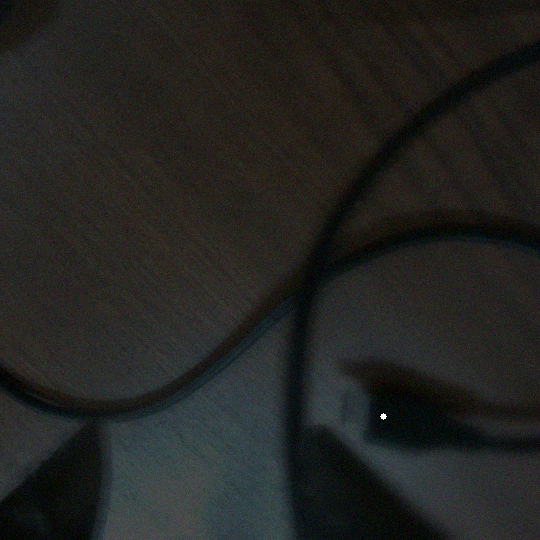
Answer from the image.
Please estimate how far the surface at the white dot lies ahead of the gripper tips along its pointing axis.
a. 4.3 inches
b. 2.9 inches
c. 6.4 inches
b
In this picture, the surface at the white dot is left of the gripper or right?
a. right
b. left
a
